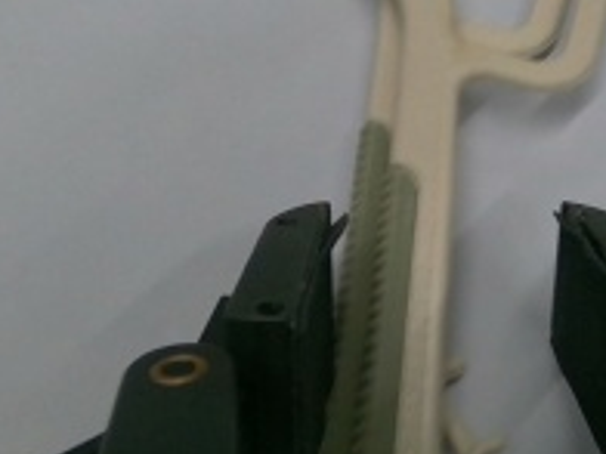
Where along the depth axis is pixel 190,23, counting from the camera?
Looking through the camera, pixel 190,23 is about 142 millimeters away.
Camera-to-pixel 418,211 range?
Pixel 418,211 lies at roughly 113 millimeters from the camera.
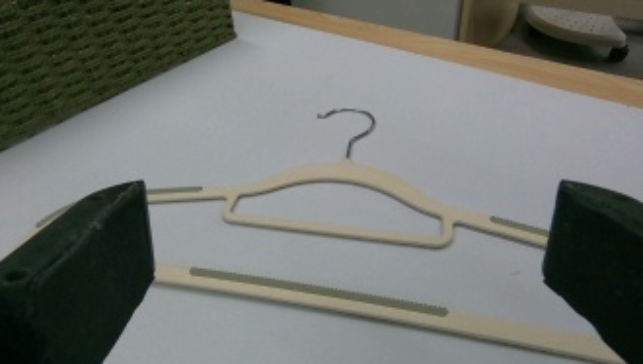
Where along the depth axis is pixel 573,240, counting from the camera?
Looking through the camera, pixel 573,240 is about 85 millimeters away.
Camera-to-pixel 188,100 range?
Pixel 188,100 lies at roughly 420 millimeters from the camera.
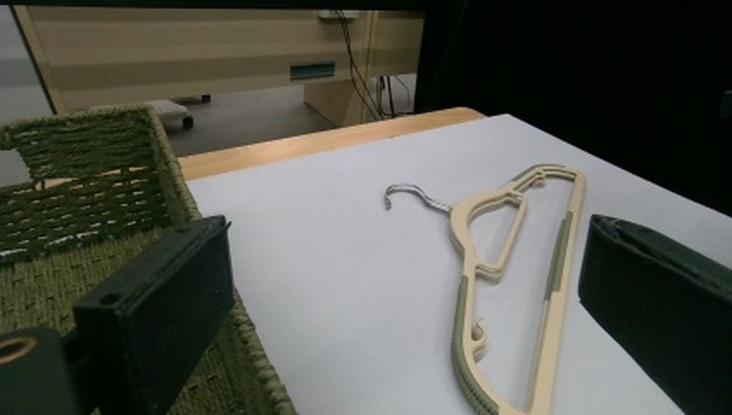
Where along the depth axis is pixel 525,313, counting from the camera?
Looking through the camera, pixel 525,313 is about 325 millimeters away.
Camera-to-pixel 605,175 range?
Pixel 605,175 lies at roughly 556 millimeters from the camera.
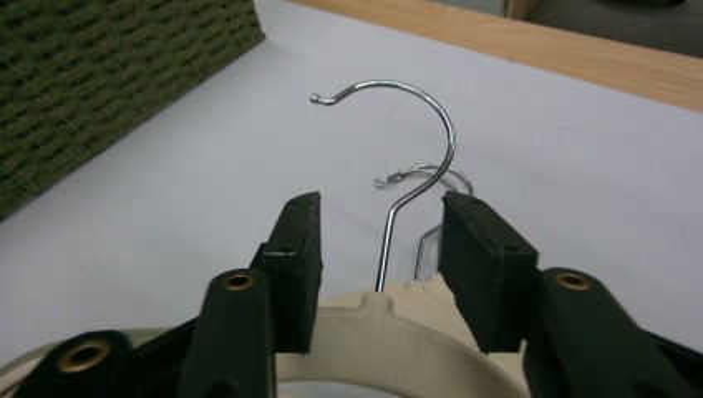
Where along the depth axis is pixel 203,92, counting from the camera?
Looking through the camera, pixel 203,92 is about 316 millimeters away.
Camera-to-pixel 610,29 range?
Pixel 610,29 lies at roughly 1281 millimeters from the camera.
